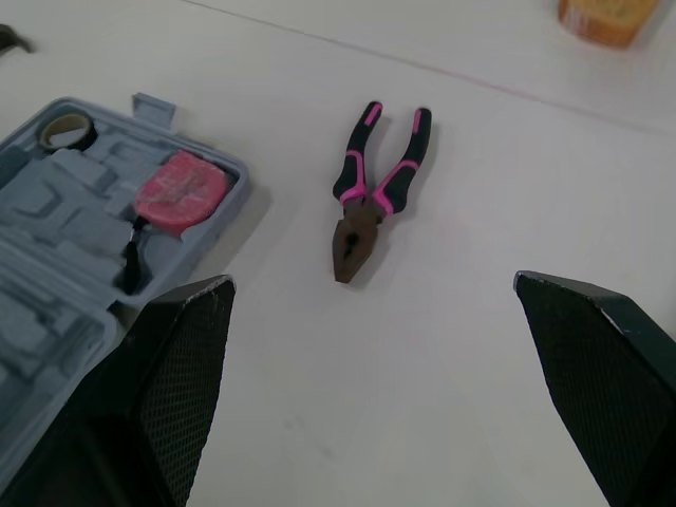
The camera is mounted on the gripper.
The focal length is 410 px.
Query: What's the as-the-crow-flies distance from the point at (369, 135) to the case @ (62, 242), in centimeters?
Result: 22.3 cm.
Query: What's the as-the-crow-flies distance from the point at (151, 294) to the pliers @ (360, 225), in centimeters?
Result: 13.0 cm.
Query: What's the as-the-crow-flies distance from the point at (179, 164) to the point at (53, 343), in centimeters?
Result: 13.7 cm.
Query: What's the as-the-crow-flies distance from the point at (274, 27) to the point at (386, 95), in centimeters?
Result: 15.4 cm.
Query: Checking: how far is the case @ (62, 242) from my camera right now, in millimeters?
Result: 270 mm.
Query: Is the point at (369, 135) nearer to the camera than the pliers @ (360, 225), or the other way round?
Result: The pliers @ (360, 225).
